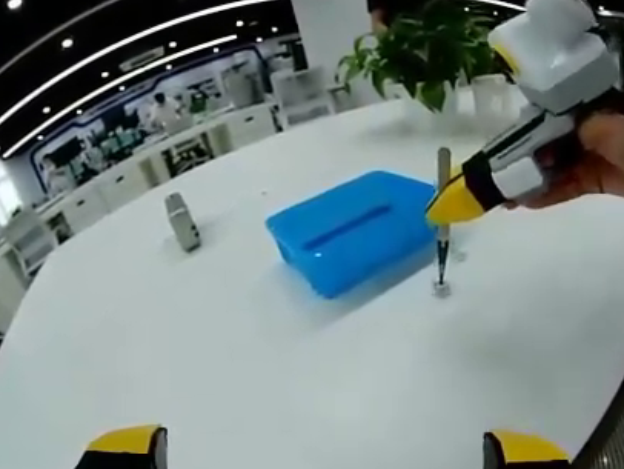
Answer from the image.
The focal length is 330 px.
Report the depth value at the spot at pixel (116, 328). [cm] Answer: 36 cm.
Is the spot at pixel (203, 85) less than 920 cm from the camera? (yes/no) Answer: Yes.
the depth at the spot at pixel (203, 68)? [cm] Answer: 481 cm.
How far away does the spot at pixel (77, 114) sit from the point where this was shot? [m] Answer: 4.13 m.
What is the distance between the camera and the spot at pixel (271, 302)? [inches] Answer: 13 in.
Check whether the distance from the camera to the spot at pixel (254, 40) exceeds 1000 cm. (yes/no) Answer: No.
